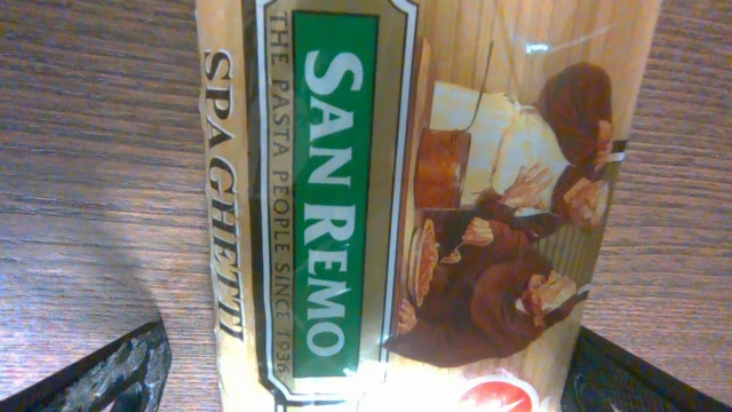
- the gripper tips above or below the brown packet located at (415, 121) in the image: below
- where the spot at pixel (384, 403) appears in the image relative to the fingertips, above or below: below
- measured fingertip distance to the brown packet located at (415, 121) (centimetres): 6.0
